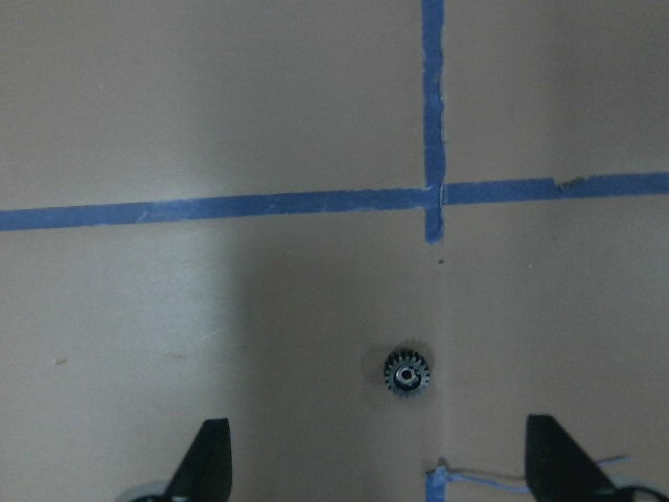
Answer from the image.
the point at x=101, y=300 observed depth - 242 mm
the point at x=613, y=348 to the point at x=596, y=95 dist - 120 mm
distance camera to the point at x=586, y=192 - 225 mm
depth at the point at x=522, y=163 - 224 mm
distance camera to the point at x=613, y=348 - 236 mm
